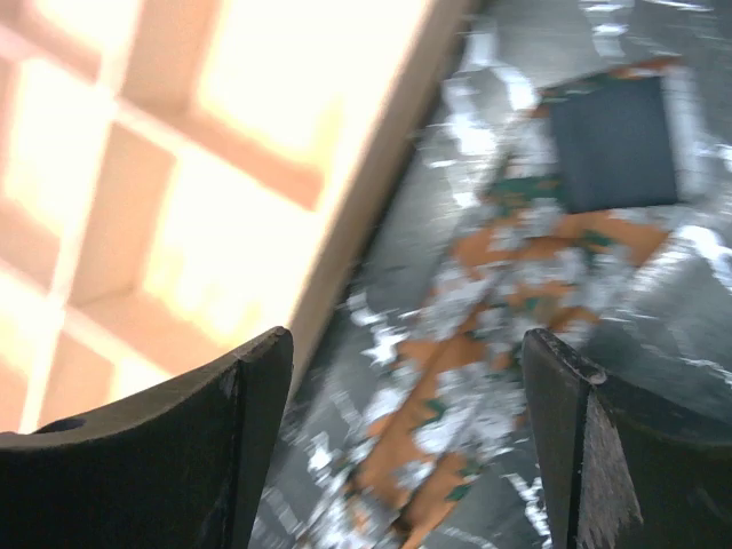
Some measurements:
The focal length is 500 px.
how far forward along the tool axis is the fabric at 539,262 relative to the finger tips
[a] 142mm
[b] 30mm
[c] 65mm
[d] 14mm
[c]
Does the end effector need a leftward or rightward shift to align with the fabric at 539,262?
[a] left
[b] right
[b]
